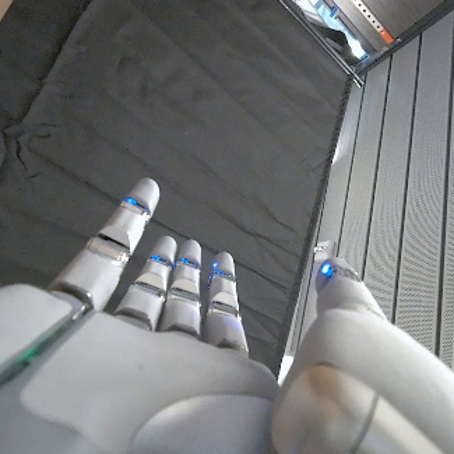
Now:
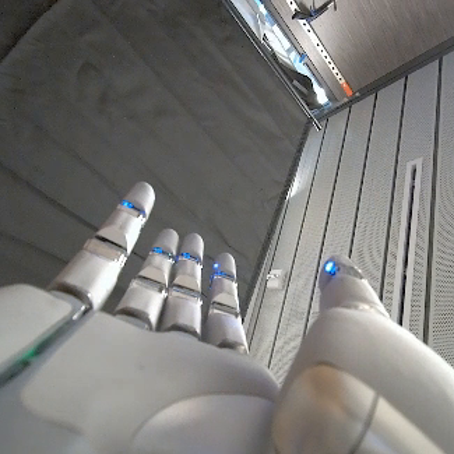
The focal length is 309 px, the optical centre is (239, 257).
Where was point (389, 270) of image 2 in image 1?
[449, 232]
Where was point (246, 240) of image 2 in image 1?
[293, 214]
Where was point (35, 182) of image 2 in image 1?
[93, 181]
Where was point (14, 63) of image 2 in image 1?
[61, 69]
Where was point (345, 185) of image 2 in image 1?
[392, 143]
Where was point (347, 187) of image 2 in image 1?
[394, 146]
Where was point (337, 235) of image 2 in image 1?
[386, 199]
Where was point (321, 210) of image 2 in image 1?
[367, 174]
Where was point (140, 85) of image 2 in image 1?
[176, 71]
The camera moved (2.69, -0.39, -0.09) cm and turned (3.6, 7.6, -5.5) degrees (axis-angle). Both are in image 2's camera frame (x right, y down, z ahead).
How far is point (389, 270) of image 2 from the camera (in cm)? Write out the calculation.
Same point in image 1: (449, 232)
Lens distortion: small
With the camera's turn undone = (449, 232) rotated by (-3.6, -7.6, 5.5) degrees = (394, 269)
Parallax in x = 394 − 389 = 5 px, too small to triangulate
Estimated depth ≈ 159.9 cm
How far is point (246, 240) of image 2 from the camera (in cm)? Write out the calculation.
Same point in image 1: (293, 214)
Lens distortion: small
With the camera's turn undone = (293, 214) rotated by (-3.6, -7.6, 5.5) degrees = (254, 237)
Parallax in x = 254 − 246 = 8 px, too small to triangulate
Estimated depth ≈ 101.0 cm
